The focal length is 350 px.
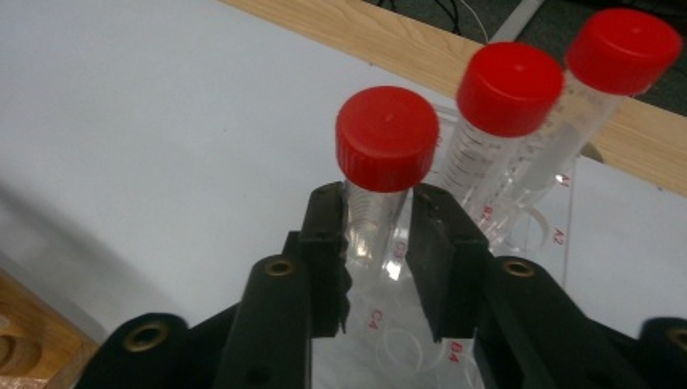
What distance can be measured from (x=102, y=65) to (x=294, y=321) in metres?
0.304

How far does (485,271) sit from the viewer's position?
0.070 metres

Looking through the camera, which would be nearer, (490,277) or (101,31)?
(490,277)

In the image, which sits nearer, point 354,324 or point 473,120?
point 473,120

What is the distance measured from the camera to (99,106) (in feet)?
0.816

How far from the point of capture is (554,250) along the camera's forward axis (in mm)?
189

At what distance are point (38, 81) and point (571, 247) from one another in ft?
1.239

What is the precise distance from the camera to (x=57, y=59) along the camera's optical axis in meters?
0.276

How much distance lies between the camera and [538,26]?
1.278 meters

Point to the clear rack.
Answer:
(545, 250)

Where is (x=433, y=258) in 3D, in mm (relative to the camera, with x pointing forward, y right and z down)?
(79, 20, 14)

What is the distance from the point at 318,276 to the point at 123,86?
10.31 inches

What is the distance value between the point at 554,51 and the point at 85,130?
1.404m

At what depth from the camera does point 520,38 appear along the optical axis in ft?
4.089

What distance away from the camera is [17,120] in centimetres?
24.3

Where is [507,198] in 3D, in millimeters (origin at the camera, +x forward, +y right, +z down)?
(127, 60, 1)

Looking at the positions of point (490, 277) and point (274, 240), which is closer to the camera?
point (490, 277)

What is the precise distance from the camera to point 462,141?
0.091 m
